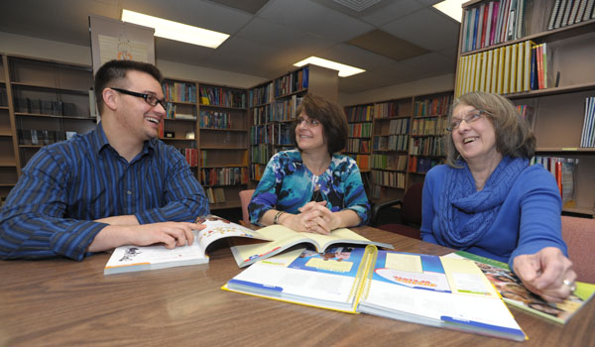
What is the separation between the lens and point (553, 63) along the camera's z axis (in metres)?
1.88

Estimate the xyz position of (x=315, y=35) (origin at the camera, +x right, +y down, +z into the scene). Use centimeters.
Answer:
(27, -206, 383)

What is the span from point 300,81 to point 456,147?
282 cm

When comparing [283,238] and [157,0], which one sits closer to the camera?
[283,238]

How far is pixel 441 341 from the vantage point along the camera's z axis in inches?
17.1

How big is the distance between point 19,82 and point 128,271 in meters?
4.72

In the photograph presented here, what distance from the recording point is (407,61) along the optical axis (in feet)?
16.0

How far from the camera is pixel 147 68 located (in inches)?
51.3

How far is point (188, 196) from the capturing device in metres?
1.22

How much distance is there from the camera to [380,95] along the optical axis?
6.83 m

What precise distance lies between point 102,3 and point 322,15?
8.69 feet

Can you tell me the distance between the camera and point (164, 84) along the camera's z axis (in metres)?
4.54

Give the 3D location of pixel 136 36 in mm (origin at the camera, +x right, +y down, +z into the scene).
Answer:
(-1401, -1194, 2240)

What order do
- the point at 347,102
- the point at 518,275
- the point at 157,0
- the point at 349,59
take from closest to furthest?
the point at 518,275
the point at 157,0
the point at 349,59
the point at 347,102

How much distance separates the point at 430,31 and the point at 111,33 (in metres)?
3.85

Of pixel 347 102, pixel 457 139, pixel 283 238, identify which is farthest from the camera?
pixel 347 102

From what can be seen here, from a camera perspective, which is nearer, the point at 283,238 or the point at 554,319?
the point at 554,319

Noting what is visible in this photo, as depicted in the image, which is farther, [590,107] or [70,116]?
[70,116]

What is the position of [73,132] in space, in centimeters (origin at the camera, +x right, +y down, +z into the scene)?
(-349, -64, 402)

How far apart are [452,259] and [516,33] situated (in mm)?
2132

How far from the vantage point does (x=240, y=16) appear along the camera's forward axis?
334 centimetres

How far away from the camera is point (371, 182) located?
618 centimetres

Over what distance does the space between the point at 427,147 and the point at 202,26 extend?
14.3 ft
